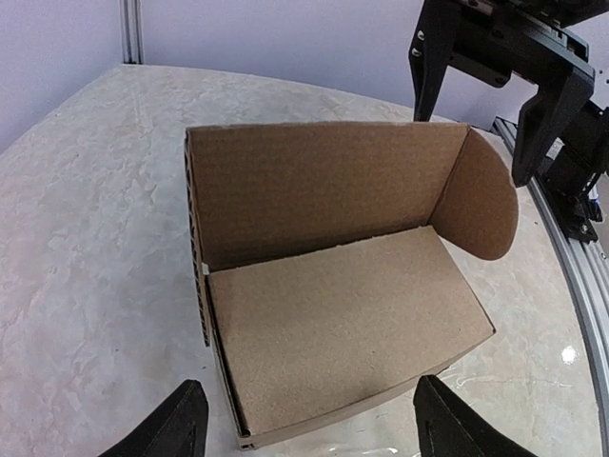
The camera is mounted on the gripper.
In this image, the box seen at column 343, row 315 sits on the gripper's right.
